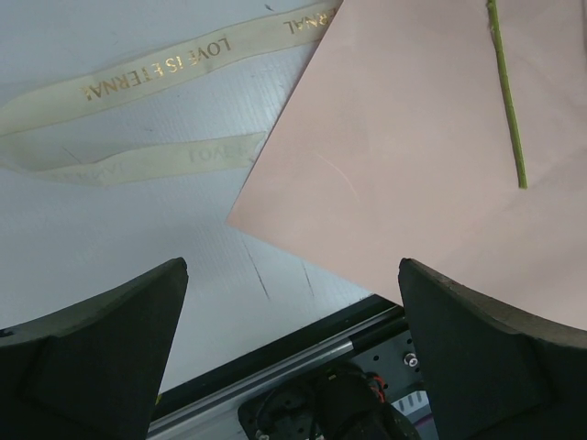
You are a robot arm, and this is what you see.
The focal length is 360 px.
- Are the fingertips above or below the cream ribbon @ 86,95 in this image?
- below
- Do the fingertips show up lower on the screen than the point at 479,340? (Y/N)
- N
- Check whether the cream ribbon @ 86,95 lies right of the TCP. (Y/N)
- N
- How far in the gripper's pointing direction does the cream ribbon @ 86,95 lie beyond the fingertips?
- 147 millimeters
